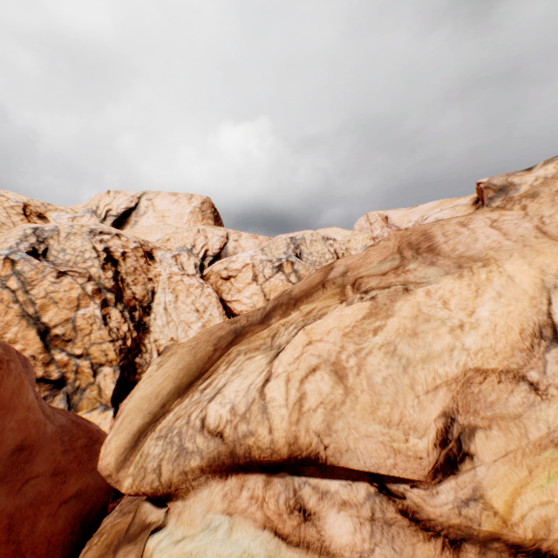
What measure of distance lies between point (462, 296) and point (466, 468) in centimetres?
250

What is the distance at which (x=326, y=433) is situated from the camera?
12.0 feet

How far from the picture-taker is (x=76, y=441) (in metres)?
9.15

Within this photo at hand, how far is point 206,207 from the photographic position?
68.9 metres

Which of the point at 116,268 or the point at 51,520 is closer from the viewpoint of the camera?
the point at 51,520

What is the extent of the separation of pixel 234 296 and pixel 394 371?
3337 cm

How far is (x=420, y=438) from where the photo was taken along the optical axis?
3748 mm

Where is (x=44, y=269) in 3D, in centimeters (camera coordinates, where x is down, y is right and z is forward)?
(-77, -1972, 2350)

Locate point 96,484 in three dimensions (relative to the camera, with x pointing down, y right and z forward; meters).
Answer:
(6.72, -5.97, 9.12)

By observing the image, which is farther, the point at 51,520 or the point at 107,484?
the point at 107,484

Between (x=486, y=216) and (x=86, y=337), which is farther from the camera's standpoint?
(x=86, y=337)

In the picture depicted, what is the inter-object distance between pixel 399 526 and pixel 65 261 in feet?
101

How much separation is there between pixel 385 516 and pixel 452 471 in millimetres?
1142

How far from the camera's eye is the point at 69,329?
23547 mm

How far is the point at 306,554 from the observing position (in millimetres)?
4066

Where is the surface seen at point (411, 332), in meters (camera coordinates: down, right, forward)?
(0.81, 2.00, 4.21)

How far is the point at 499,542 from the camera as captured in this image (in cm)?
390

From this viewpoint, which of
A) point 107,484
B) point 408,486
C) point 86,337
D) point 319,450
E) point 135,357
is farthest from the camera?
point 135,357

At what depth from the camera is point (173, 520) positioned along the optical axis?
5637 mm

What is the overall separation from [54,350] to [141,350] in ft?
21.8

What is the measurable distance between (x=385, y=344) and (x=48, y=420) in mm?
10194

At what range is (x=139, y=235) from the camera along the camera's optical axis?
40.6m

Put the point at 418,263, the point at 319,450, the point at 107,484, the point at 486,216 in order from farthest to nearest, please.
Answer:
the point at 107,484
the point at 486,216
the point at 418,263
the point at 319,450
